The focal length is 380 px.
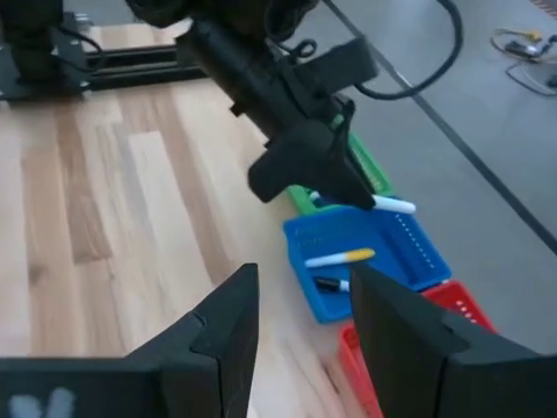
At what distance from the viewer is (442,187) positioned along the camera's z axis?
1.822 metres

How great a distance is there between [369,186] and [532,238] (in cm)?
174.0

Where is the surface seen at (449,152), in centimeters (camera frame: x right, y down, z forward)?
(89.6, -29.5, 199.5)

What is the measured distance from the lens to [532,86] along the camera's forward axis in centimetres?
256.8

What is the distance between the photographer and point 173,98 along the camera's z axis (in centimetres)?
57.5

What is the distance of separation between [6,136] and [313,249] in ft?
1.378

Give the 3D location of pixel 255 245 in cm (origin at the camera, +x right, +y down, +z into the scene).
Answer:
(-2.7, 4.3, 44.4)

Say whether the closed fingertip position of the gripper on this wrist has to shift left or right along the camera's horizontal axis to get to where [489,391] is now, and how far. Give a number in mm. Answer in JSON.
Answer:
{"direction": "right", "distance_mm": 20}

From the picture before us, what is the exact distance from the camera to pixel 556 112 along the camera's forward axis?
2421mm

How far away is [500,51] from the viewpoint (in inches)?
110.16

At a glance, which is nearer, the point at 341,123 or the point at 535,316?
the point at 341,123

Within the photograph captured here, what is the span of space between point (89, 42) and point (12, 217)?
305 mm

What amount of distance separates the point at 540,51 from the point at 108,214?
337.9 centimetres

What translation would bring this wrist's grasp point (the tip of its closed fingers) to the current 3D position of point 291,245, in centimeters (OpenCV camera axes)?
(0.6, 1.9, 28.6)

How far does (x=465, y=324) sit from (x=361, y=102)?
2.185 metres

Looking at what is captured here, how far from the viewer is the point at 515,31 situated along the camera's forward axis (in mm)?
3026

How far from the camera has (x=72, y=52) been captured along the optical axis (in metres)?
0.547

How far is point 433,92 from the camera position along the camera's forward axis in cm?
231.9

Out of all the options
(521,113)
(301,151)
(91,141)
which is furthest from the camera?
(521,113)

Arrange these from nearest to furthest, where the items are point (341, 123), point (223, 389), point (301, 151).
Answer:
point (223, 389)
point (301, 151)
point (341, 123)

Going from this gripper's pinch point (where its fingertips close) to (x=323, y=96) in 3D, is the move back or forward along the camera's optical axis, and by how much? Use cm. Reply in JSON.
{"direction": "forward", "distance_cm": 19.2}

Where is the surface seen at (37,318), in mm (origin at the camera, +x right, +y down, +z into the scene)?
(-231, 105, 352)

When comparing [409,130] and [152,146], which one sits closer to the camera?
[152,146]

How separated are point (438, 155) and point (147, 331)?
6.243 ft

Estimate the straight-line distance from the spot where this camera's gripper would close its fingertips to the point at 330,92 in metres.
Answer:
0.223

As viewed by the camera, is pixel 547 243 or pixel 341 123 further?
pixel 547 243

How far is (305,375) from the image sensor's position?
367 mm
